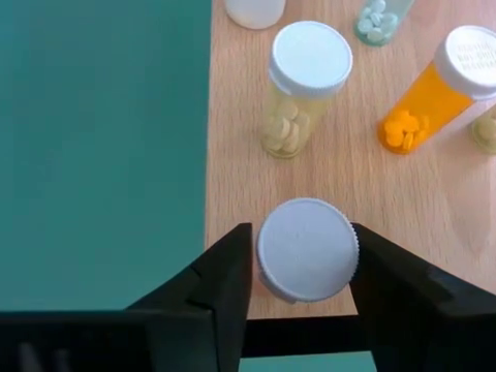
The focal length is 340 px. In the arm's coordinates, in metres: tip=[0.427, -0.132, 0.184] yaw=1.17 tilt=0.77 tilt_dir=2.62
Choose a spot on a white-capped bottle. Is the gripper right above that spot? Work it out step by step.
White-capped bottle: pixel (307, 249)
Where the gripper would land: (306, 241)
Gap right in the image: about -0.004 m
Gap up in the image: about -0.007 m
Image right, in the arm's axes = (cos(yaw), sin(yaw)) = (cos(1.17), sin(1.17)) = (0.390, 0.921)
Image up, in the arm's axes = (-sin(yaw), cos(yaw)) = (-0.921, 0.390)
Move = gap right * image right + gap up * image up = -0.004 * (0.390, 0.921) + (-0.007) * (-0.921, 0.390) = (0.005, -0.006) m
New position = tip + move = (0.427, -0.132) + (0.005, -0.006) = (0.432, -0.138) m
Distance to move = sqrt(0.005^2 + (-0.006)^2) = 0.008 m
Lined up (within 0.02 m)? 0.008 < 0.02, so yes
